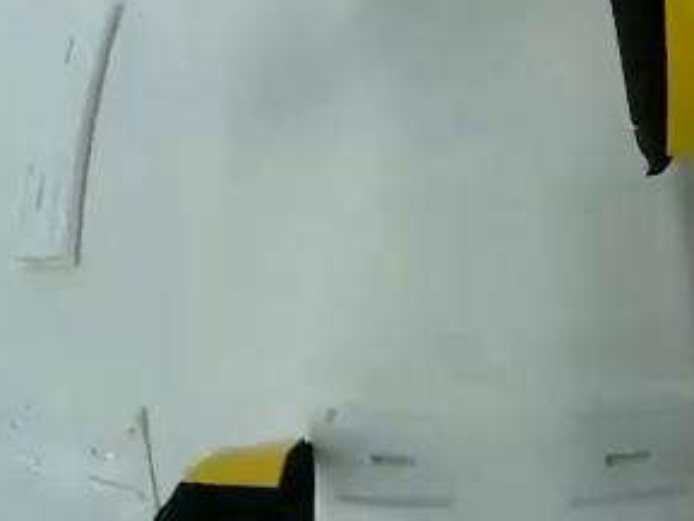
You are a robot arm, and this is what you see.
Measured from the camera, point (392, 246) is 0.134 m away.
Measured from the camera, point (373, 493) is 0.130 m away.
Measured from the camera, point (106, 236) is 0.166 m away.
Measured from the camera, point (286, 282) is 0.142 m away.
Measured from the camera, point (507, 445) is 0.120 m away.
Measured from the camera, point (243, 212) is 0.149 m away.
